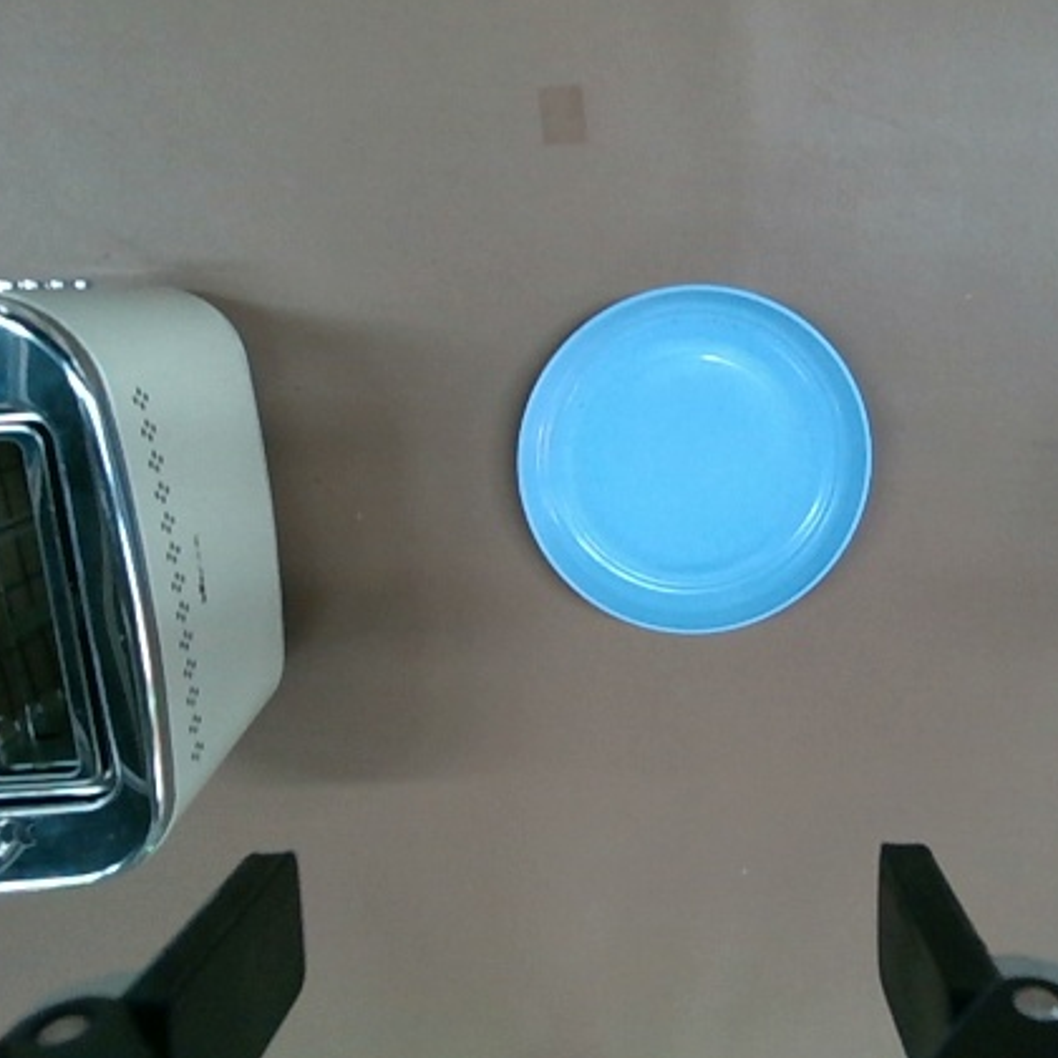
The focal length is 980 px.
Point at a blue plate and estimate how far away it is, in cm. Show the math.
Position in the image: (696, 447)
Edges: (517, 458), (870, 458)
Apparent size = 870 - 517 = 353 px
True size: about 19.9 cm
Distance = focal length * true size / apparent size = 980 * 19.9 / 353 = 55.2 cm
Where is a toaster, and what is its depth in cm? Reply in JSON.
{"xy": [64, 653], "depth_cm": 38.9}
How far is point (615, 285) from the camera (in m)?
0.544
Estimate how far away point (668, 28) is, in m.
0.516
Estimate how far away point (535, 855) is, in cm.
61.9
